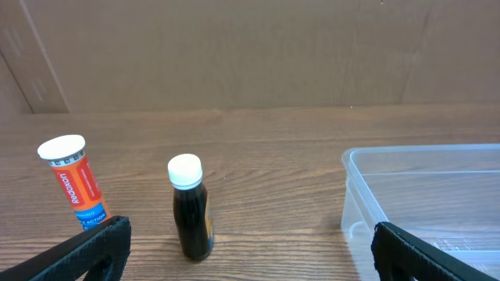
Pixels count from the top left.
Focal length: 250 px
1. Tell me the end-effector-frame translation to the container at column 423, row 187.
19.7 cm right, then 10.2 cm down, then 16.6 cm forward
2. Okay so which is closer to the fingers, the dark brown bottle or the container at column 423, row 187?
dark brown bottle
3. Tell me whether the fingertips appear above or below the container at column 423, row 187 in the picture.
below
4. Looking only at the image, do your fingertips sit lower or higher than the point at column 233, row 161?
lower
